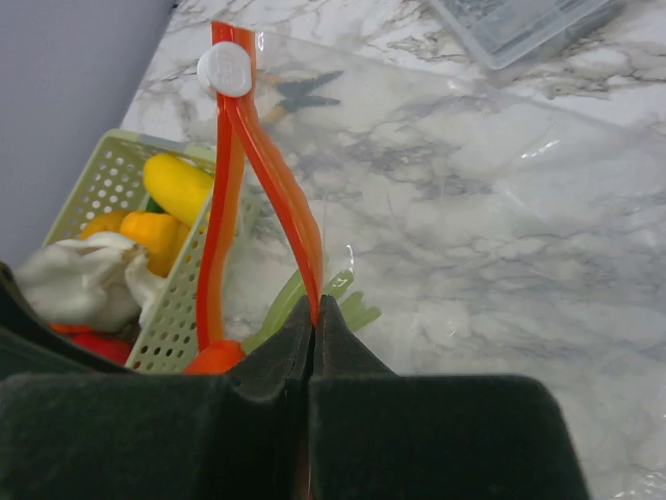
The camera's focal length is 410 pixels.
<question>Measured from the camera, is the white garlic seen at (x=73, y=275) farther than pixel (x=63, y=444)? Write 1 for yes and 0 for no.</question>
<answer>1</answer>
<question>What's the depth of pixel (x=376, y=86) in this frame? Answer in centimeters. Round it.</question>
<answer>~44 cm</answer>
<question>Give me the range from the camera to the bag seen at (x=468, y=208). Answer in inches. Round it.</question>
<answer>~14 in</answer>
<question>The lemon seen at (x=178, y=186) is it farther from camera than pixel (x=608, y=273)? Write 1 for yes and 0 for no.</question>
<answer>1</answer>
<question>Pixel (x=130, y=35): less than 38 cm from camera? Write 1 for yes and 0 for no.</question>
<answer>0</answer>
